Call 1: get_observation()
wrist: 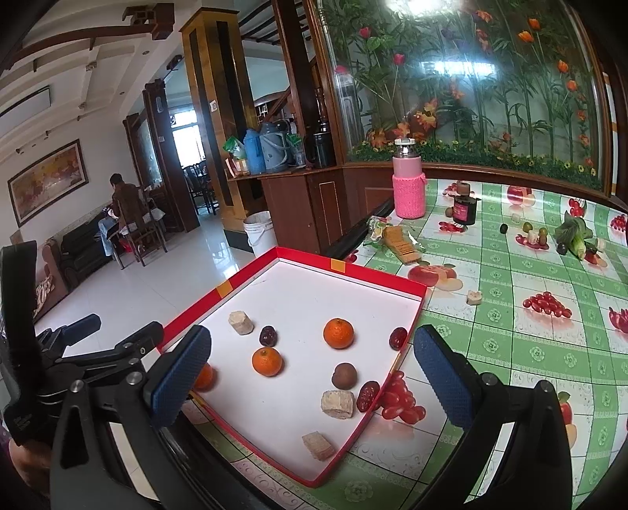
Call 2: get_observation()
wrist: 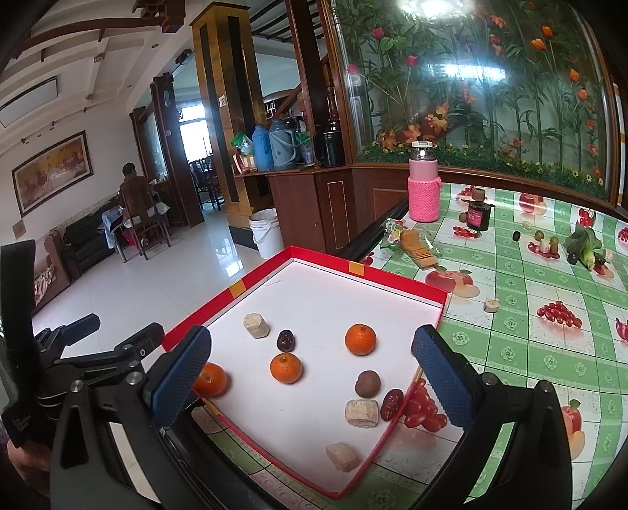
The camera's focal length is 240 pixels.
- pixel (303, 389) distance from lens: 8.3 in
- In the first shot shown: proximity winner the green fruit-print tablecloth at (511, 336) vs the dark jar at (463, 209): The green fruit-print tablecloth
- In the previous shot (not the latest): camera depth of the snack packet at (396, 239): 16.5 in
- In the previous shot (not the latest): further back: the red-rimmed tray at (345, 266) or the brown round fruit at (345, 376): The red-rimmed tray
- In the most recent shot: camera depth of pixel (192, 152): 154.1 in
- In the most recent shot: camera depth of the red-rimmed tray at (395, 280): 12.1 in
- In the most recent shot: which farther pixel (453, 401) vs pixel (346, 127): Pixel (346, 127)
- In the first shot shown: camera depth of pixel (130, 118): 120.7 in
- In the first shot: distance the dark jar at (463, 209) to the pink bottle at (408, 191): 5.2 in
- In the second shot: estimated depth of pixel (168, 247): 109.3 in
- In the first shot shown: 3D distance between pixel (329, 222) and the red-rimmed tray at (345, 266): 52.2 in
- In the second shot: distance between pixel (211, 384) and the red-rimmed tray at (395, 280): 10.0 in
